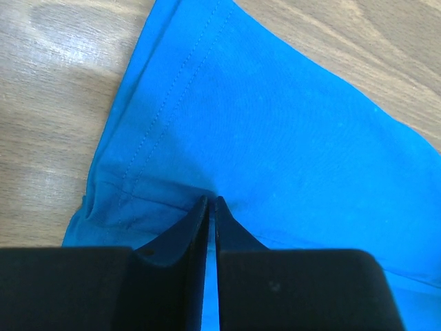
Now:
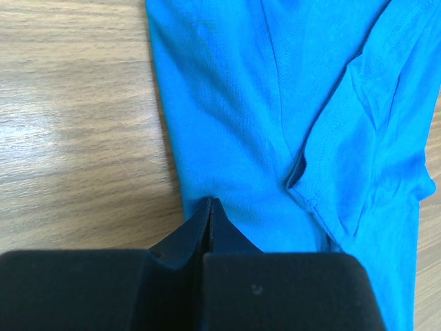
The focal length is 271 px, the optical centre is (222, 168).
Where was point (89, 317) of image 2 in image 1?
on the gripper
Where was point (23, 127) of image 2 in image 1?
out of view
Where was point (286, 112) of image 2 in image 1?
out of view
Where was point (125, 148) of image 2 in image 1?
out of view
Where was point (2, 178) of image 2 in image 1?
out of view
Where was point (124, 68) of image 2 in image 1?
out of view
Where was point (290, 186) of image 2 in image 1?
out of view
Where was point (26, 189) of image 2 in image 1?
out of view
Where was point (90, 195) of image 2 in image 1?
out of view
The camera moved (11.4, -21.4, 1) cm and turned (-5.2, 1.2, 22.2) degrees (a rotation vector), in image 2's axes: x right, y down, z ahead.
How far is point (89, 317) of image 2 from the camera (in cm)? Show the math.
Match in image 1: it moves with the camera, so can't triangulate
Depth by eye: about 2.8 cm
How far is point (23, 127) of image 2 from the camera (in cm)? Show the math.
Match in image 1: out of view, so can't triangulate
Depth by eye: about 10.8 cm
